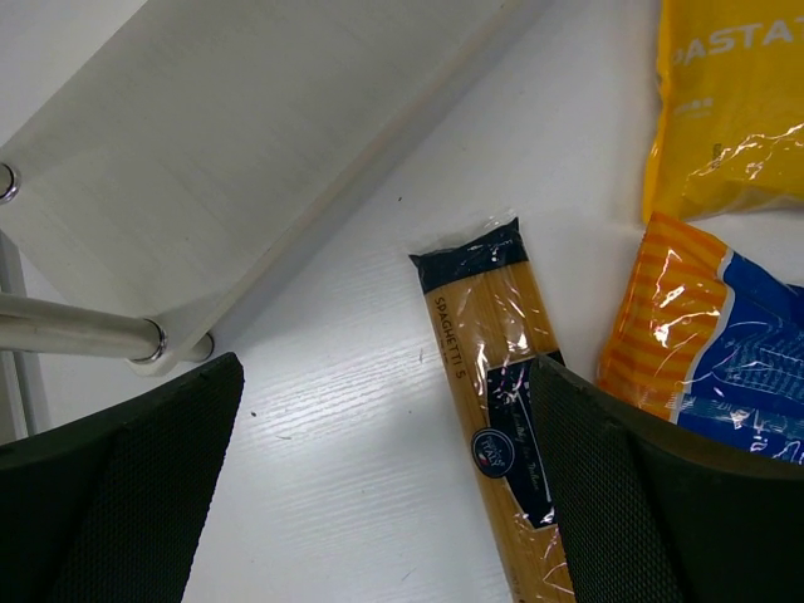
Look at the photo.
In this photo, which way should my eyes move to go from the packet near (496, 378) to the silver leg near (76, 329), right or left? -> left
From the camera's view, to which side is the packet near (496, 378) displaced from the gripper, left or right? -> right
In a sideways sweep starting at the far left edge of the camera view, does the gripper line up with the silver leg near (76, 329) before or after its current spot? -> before
